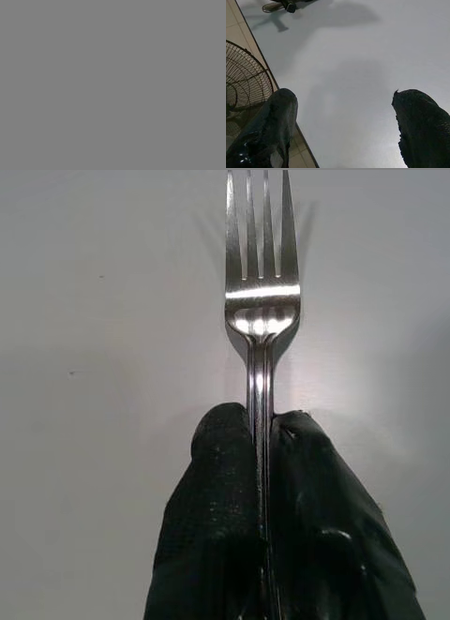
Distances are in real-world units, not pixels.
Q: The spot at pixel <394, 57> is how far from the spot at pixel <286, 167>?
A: approx. 27 cm
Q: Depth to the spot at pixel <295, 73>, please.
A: approx. 31 cm
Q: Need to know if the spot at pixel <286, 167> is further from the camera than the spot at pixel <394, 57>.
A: no
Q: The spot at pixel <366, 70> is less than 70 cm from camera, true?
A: yes
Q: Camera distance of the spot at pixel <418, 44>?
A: approx. 33 cm
